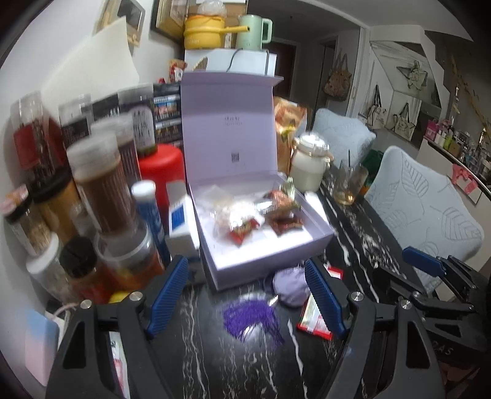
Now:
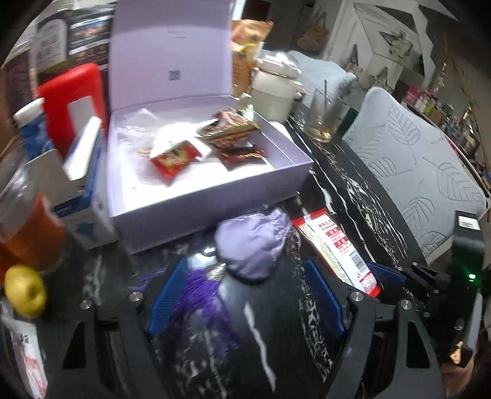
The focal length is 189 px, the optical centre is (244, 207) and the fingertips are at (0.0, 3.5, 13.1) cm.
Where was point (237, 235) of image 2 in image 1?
[285, 281]
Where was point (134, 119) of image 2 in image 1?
[208, 193]
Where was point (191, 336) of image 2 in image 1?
[255, 338]
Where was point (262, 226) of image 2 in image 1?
[300, 275]
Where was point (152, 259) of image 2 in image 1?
[230, 292]
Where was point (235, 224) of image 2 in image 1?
[284, 274]
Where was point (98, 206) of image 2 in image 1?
[198, 260]
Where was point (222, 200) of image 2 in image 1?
[278, 260]
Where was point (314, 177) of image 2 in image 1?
[337, 238]
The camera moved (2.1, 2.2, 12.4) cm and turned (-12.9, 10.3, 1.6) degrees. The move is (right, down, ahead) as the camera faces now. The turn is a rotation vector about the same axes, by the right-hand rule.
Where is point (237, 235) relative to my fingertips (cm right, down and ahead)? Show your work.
Same point in image 1: (285, 281)
Lens distortion: too large to triangulate
Depth ≈ 16.4 cm
Right of the camera = (x - centre x) * depth / focal length = (237 - 244) * 16.4 / 189 = -0.6 cm
Down from the camera = (y - centre y) * depth / focal length = (235 - 207) * 16.4 / 189 = 2.4 cm
From the fingertips = (right, down, depth) - fingertips = (-0.6, 2.4, 16.4) - (0.0, 3.5, 13.1) = (-0.6, -1.1, 3.3) cm
Between the fingers? no
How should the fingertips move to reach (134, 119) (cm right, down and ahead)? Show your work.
Same point in image 1: (208, 193)
Lens distortion: too large to triangulate
Depth ≈ 22.3 cm
Right of the camera ≈ -16.2 cm
Down from the camera ≈ -13.0 cm
From the fingertips = (right, down, depth) - fingertips = (-16.2, -13.0, 22.3) - (0.0, 3.5, 13.1) = (-16.2, -16.5, 9.2) cm
Between the fingers? no
